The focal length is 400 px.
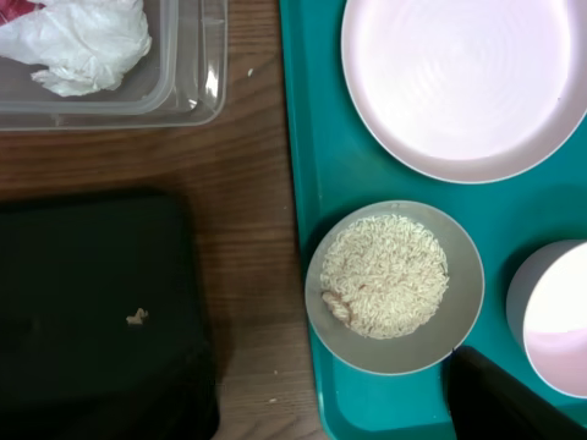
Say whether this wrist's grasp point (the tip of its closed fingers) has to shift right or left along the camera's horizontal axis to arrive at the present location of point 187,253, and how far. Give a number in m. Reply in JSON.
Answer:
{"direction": "left", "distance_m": 0.085}

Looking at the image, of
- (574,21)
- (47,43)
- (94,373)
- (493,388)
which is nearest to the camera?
(493,388)

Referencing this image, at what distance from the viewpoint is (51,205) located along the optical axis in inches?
11.80

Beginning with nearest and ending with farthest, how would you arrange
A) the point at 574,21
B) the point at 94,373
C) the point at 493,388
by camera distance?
the point at 493,388 < the point at 574,21 < the point at 94,373

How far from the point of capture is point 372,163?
290 mm

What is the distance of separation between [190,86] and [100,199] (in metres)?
0.103

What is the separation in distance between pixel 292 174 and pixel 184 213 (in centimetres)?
8.5

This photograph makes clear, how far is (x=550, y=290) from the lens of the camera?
29.7 centimetres

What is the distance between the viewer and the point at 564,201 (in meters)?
0.292

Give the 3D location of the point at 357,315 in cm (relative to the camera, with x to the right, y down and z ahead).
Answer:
(4.8, 7.1, 29.0)

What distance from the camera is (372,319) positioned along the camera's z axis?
291 mm

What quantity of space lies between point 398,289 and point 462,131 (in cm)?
12.6

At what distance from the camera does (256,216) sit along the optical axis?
0.985 ft

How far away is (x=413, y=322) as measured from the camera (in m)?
0.291

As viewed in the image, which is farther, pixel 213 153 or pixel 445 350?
pixel 213 153

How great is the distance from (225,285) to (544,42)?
11.74 inches

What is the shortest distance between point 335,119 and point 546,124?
157 mm

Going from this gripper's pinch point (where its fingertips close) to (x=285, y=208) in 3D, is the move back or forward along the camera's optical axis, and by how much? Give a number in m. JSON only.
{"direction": "forward", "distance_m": 0.204}

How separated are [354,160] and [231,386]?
0.660ft

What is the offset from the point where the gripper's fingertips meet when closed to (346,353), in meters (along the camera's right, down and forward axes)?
(0.029, 0.060, 0.181)

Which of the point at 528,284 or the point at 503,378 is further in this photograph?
the point at 528,284

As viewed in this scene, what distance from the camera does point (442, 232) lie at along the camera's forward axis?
277 millimetres

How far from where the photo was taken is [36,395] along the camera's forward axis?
317 mm

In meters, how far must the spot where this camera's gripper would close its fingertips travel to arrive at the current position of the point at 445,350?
0.204

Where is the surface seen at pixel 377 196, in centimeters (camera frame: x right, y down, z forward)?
(6.3, -1.8, 29.4)

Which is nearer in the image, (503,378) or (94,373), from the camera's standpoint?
(503,378)

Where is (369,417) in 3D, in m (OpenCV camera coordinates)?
(0.063, 0.162, 0.319)
